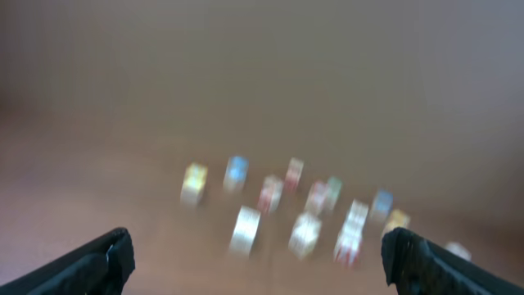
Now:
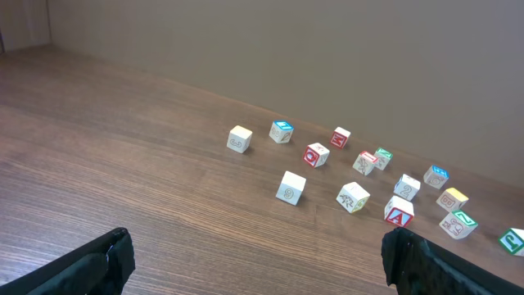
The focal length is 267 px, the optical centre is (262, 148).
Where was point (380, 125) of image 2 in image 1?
[329, 157]
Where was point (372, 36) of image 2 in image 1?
[313, 78]
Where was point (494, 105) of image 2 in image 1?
[423, 134]
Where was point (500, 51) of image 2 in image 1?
[421, 89]
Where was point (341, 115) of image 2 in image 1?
[293, 149]
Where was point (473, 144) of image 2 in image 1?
[411, 169]
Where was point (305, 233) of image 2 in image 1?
[261, 281]
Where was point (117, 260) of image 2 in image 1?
on the gripper
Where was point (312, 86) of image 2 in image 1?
[263, 124]
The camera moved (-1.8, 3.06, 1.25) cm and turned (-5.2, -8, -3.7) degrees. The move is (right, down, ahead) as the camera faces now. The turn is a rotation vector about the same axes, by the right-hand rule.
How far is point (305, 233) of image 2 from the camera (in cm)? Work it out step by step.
In image 1: (261, 281)
Lens distortion: small
With the camera's turn undone = (261, 281) rotated by (5.2, 8, 3.7) degrees = (290, 254)
Disparity in y = 254 - 233 = 21 px
Pixels from centre = 254 - 148 = 106 px
Depth = (focal length * move down - pixels from centre * move ahead) / disparity = (267 * 3.06 - 106 * 1.25) / 21 = (817.02 - 132.5) / 21 = 684.52 / 21 = 32.6 cm
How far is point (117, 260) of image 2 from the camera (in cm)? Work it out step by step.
In image 1: it moves with the camera, so can't triangulate
Estimated depth ≈ 8.6 cm
